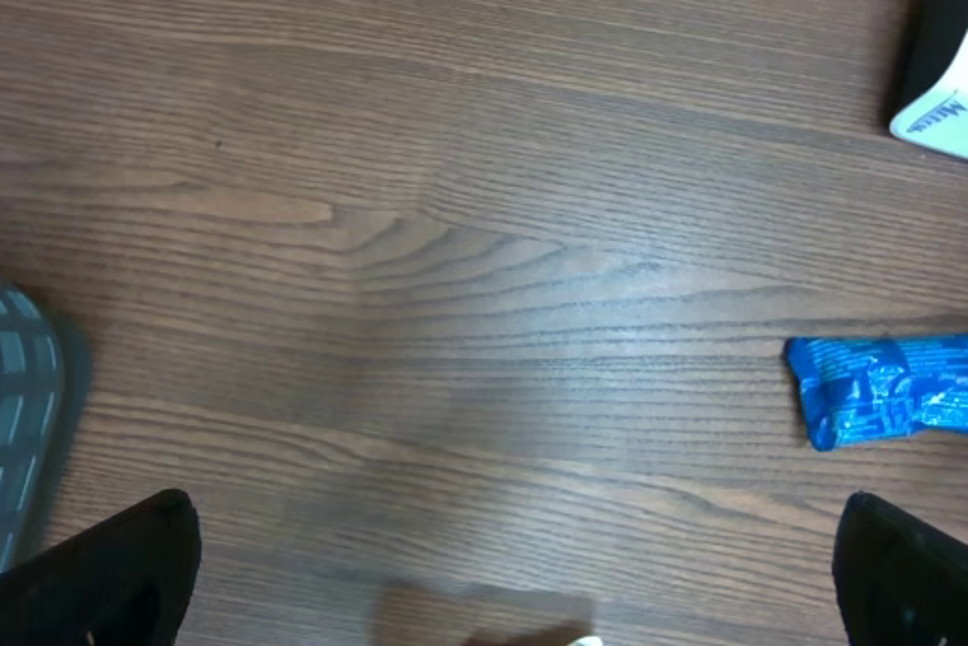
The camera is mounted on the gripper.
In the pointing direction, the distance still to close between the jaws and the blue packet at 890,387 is 21.2 centimeters.
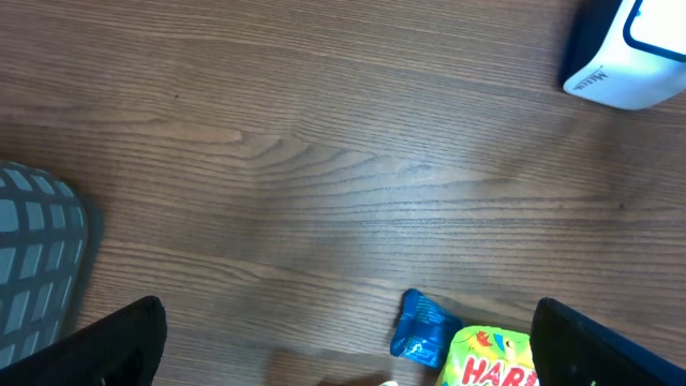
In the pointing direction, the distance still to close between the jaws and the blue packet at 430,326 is 15.7 centimeters.
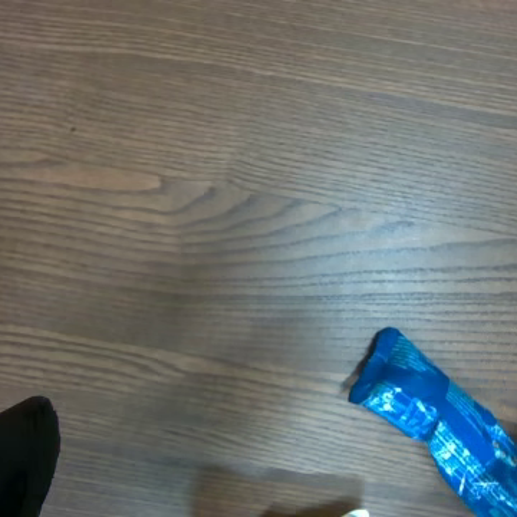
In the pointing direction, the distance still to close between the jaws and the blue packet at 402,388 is 16.8 centimeters.
